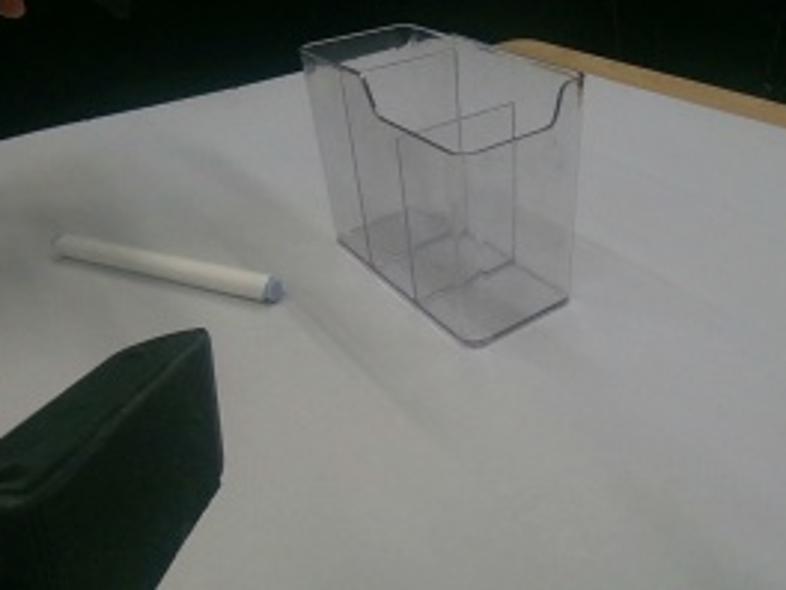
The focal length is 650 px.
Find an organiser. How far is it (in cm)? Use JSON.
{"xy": [454, 171], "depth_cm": 22.4}
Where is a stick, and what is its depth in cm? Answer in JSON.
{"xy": [168, 269], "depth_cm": 32.2}
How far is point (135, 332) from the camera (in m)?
0.294
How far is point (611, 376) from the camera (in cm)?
25.4
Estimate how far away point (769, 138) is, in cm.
43.1
